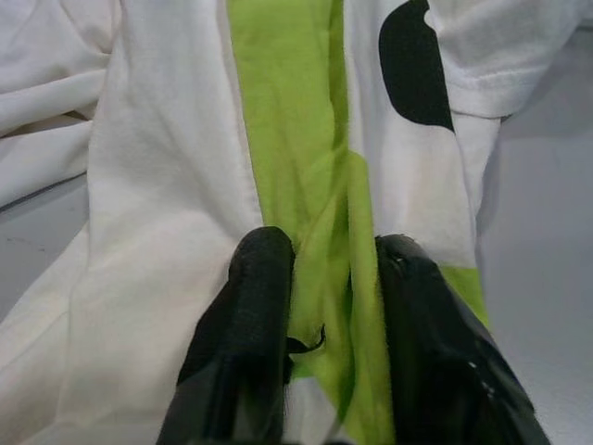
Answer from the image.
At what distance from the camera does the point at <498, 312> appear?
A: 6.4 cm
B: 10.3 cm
B
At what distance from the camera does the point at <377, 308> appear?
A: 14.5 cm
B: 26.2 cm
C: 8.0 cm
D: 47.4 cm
C
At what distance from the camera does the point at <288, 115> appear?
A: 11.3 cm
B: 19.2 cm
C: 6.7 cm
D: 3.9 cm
A
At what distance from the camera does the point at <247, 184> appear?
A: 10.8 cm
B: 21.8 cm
A
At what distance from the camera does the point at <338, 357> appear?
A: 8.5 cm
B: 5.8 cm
A
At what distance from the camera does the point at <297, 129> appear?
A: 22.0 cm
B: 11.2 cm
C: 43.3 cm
B
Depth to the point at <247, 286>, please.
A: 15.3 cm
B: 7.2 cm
B
